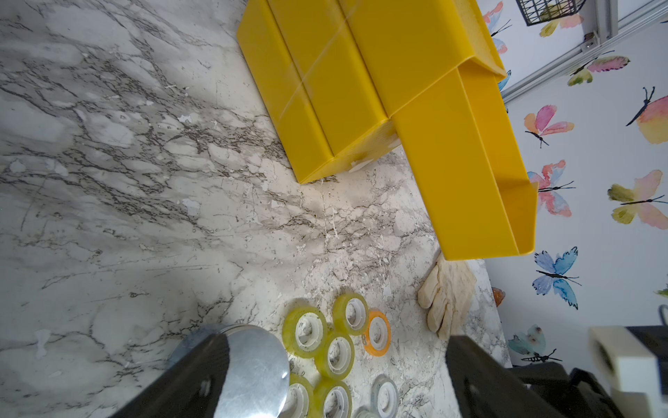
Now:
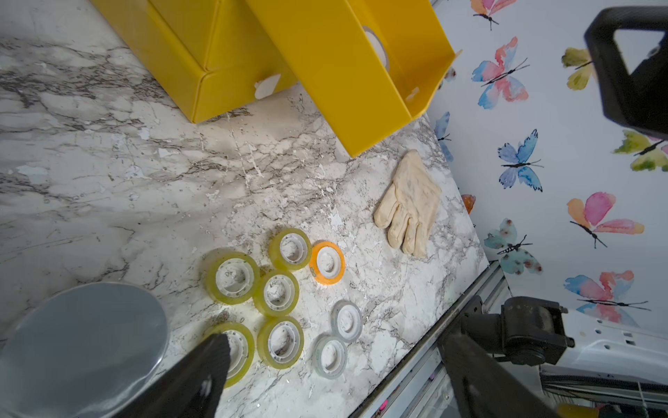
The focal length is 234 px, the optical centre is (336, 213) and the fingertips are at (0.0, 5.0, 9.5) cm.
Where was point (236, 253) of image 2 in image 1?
[312, 308]
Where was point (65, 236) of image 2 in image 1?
[198, 263]
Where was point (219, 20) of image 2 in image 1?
[367, 133]
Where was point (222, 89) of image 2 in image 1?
[334, 166]
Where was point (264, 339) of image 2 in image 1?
[320, 400]
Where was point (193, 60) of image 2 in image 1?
[328, 146]
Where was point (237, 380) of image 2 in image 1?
out of view
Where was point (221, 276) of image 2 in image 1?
[297, 327]
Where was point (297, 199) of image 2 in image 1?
[360, 264]
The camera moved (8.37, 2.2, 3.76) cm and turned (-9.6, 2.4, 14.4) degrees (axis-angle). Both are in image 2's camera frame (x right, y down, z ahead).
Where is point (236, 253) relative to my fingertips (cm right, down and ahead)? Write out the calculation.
Same point in image 1: (312, 308)
Lens distortion: small
With the camera's turn undone = (312, 308) rotated by (9.6, -2.4, -14.4) degrees = (322, 269)
Disparity in x = 322 − 236 = 86 px
Pixels from centre = 322 − 336 = -14 px
Depth = (focal length × move right − pixels from centre × move ahead) / disparity = (234 × 8.37 − (-14) × 3.76) / 86 = (1958.58 − (-52.64)) / 86 = 2011.22 / 86 = 23.4 cm
Right of the camera ≈ -10.1 cm
Down from the camera ≈ 3.8 cm
Offset = (right, down, depth) − fingertips = (-10.1, 3.8, 23.4) − (0.0, 5.0, 9.5) = (-10.1, -1.2, 13.9) cm
Between the fingers? no
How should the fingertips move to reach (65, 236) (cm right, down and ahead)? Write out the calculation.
Same point in image 1: (198, 263)
Lens distortion: small
With the camera's turn undone = (198, 263) rotated by (9.6, -2.4, -14.4) degrees = (201, 258)
Disparity in x = 201 − 65 = 136 px
Pixels from centre = 201 − 336 = -135 px
Depth = (focal length × move right − pixels from centre × move ahead) / disparity = (234 × 8.37 − (-135) × 3.76) / 136 = (1958.58 − (-507.6)) / 136 = 2466.18 / 136 = 18.1 cm
Right of the camera ≈ -21.1 cm
Down from the camera ≈ 1.7 cm
Offset = (right, down, depth) − fingertips = (-21.1, 1.7, 18.1) − (0.0, 5.0, 9.5) = (-21.1, -3.3, 8.6) cm
Between the fingers? no
